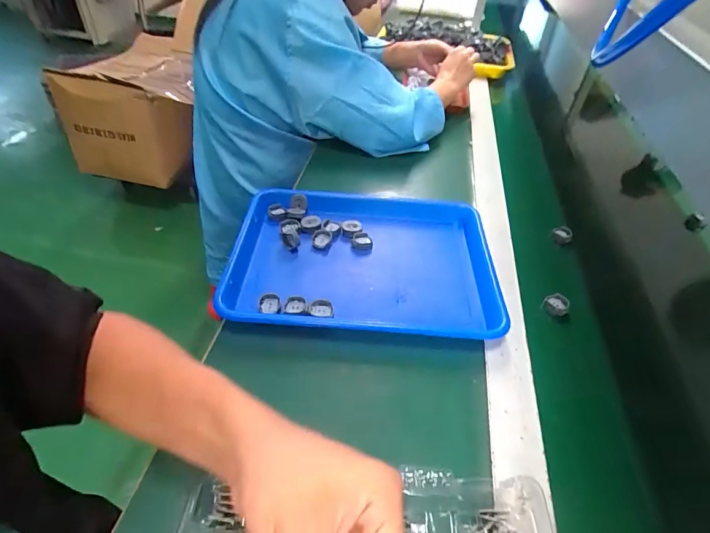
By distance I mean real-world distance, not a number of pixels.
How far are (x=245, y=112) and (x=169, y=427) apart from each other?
674 mm

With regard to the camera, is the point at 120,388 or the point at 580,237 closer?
the point at 120,388

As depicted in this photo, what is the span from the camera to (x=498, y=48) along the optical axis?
3.644 ft

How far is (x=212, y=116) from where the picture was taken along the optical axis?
81.0 centimetres

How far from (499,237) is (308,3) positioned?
1.680 feet

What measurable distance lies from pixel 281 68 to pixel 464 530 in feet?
2.38

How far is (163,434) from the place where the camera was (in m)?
0.28

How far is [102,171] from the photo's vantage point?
5.717 ft

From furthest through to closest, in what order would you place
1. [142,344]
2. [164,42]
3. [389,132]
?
[164,42] > [389,132] > [142,344]

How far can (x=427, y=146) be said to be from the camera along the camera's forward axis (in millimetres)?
785

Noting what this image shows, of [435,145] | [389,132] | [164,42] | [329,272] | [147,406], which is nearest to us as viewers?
[147,406]

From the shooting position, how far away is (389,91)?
705 mm

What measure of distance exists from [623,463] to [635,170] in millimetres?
643

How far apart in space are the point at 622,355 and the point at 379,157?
84.8cm

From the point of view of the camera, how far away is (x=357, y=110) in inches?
28.02

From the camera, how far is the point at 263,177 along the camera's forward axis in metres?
0.87

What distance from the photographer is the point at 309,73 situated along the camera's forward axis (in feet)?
2.37

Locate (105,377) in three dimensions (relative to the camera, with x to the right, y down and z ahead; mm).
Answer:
(-183, 82, 299)

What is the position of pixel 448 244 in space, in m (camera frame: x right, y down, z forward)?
(0.137, -0.033, 0.599)

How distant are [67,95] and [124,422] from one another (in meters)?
1.77

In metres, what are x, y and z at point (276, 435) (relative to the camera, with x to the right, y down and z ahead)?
(-0.043, 0.093, 0.224)

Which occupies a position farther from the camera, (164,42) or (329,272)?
(164,42)

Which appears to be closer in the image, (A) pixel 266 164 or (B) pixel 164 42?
(A) pixel 266 164
